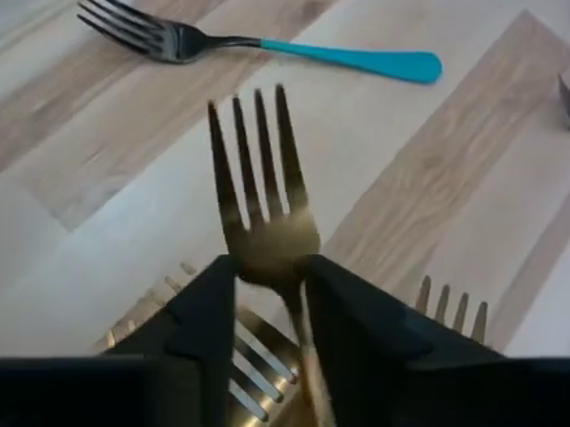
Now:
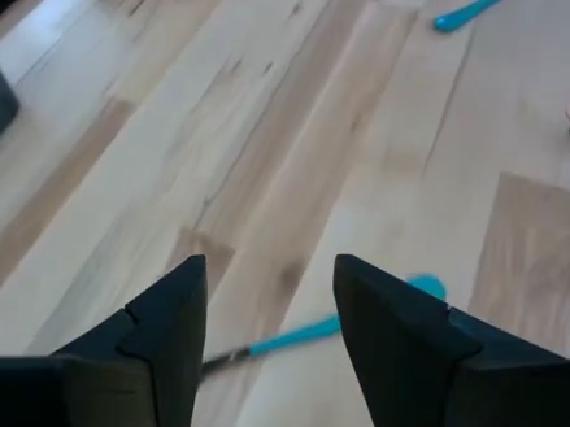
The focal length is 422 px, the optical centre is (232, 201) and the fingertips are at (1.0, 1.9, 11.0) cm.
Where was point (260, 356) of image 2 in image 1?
[268, 53]
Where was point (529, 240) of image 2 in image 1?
[519, 66]
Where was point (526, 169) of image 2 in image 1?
[544, 15]
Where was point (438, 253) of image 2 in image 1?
[446, 42]
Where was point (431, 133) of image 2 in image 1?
out of view
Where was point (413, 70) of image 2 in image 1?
out of view
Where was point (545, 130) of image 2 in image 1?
out of view
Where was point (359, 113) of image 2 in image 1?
out of view
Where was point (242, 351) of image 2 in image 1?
[253, 42]
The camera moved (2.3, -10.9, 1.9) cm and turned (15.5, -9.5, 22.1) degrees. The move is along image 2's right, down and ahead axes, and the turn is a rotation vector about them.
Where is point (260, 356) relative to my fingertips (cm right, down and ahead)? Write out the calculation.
Match in image 1: (268, 53)
Lens distortion: small
Corrected for the turn = (268, 53) rotated by (-15.5, 9.5, -22.1) degrees = (299, 153)
Parallax in y = 153 - 356 = -203 px
Pixels from centre = 153 - 201 = -48 px
Depth = (focal length * move down - pixels from centre * move ahead) / parallax = (422 * (-10.9) - (-48) * 1.9) / (-203) = (-4599.8 - (-91.2)) / (-203) = -4508.6 / (-203) = 22.2 cm
Right of the camera = (x - centre x) * depth / focal length = (260 - 232) * 22.2 / 422 = 1.5 cm
Down from the camera = (y - centre y) * depth / focal length = (356 - 201) * 22.2 / 422 = 8.2 cm
Offset = (right, down, depth) - fingertips = (1.5, 8.2, 22.2) - (1.0, 1.9, 11.0) = (0.5, 6.3, 11.2) cm
Would closing now pinch that exact spot? no
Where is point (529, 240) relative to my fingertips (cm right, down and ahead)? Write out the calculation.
Match in image 1: (519, 66)
Lens distortion: small
Corrected for the turn = (519, 66) rotated by (-15.5, 9.5, -22.1) degrees = (545, 60)
Parallax in y = 60 - 240 = -180 px
Pixels from centre = 60 - 201 = -141 px
Depth = (focal length * move down - pixels from centre * move ahead) / parallax = (422 * (-10.9) - (-141) * 1.9) / (-180) = (-4599.8 - (-267.9)) / (-180) = -4331.9 / (-180) = 24.1 cm
Right of the camera: about 17.1 cm
Down from the camera: about 2.3 cm
Offset = (right, down, depth) - fingertips = (17.1, 2.3, 24.1) - (1.0, 1.9, 11.0) = (16.1, 0.4, 13.1) cm
Would closing now pinch that exact spot? no
